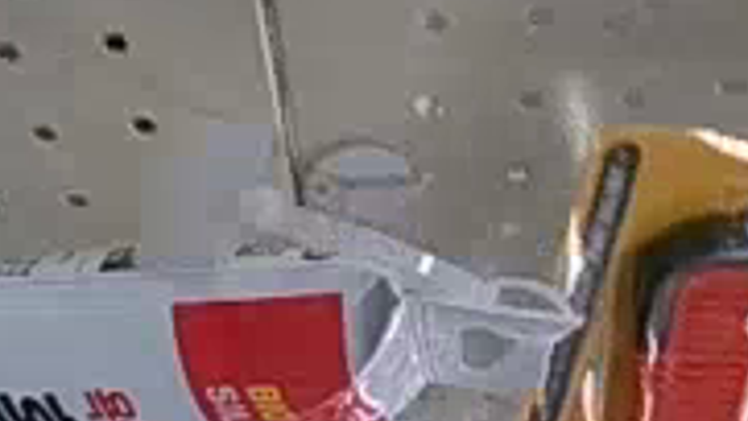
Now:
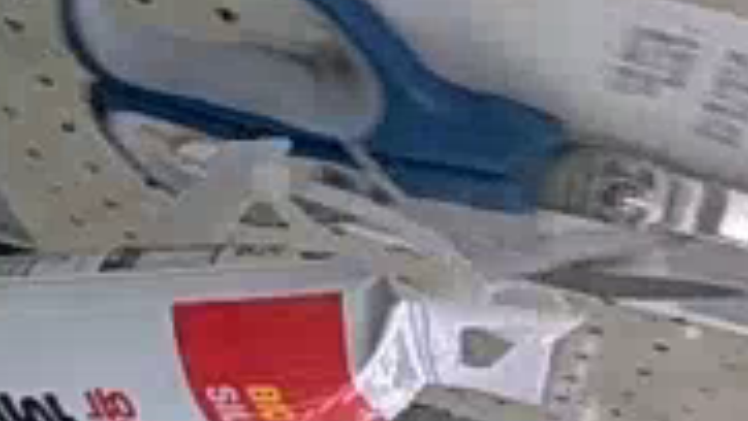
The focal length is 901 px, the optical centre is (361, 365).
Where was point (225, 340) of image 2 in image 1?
moved
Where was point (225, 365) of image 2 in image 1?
moved
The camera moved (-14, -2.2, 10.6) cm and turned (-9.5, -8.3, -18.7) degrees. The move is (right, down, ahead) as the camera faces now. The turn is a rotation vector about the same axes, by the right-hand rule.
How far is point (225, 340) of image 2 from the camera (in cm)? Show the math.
Match in image 1: it moved, so can't triangulate
Depth ≈ 8.4 cm
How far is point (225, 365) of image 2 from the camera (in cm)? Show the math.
Match in image 1: it moved, so can't triangulate
Depth ≈ 8.4 cm
